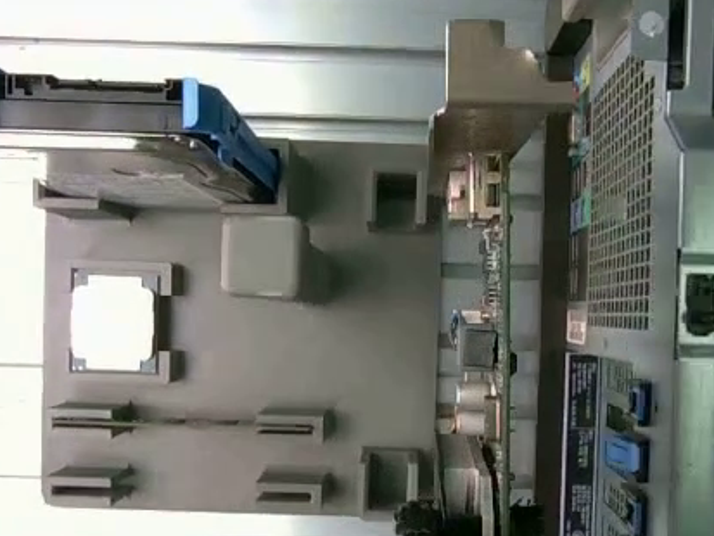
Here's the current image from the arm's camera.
The point at [339, 73] or the point at [52, 159], farther from camera? Answer in a sentence. Between the point at [52, 159] and the point at [339, 73], the one that lies farther from the camera is the point at [339, 73].
Judging from the image, how far is the point at [26, 280] from the point at [52, 159]? Use mm. Answer in a sentence. The Euclidean distance from the point at [26, 280] to the point at [52, 159] measures 159 mm.
Please verify whether the lens is less than 200 mm from the point at [427, 512]. Yes.
Can you tell how far the point at [516, 61] is from the camera? Use mm. Answer in a sentence. The depth at the point at [516, 61] is 119 mm.
Determine whether the point at [26, 280] is located at a distance greater than 200 mm from the camera. Yes.
For the log: distance between the point at [57, 514] and the point at [554, 310]? Use mm. Answer in a sentence. In the real scene, the point at [57, 514] and the point at [554, 310] are separated by 302 mm, point to point.
the point at [57, 514] further than 550 mm from cam No.
Estimate the distance that separates the point at [516, 61] and the point at [427, 512]. Use mm. Answer in a sentence. From the point at [516, 61] to the point at [427, 512] it is 92 mm.
